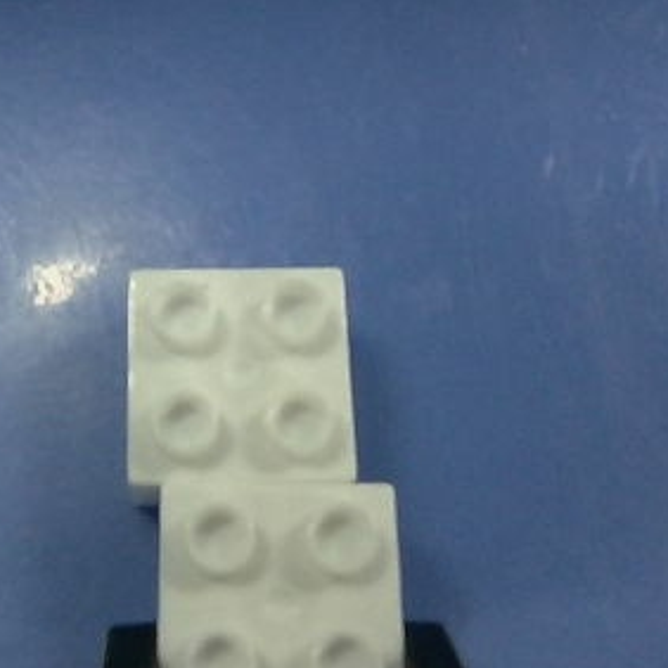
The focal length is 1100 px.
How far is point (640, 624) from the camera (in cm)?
16.5
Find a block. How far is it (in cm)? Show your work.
Pixel: (280, 638)
Opposite edges: (159, 607), (399, 607)
Apparent size = 399 - 159 = 240 px
Actual size ≈ 3.1 cm
Depth = focal length × actual size / apparent size = 1100 × 3.1 / 240 = 14.2 cm
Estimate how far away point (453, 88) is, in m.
0.196
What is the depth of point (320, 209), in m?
0.187
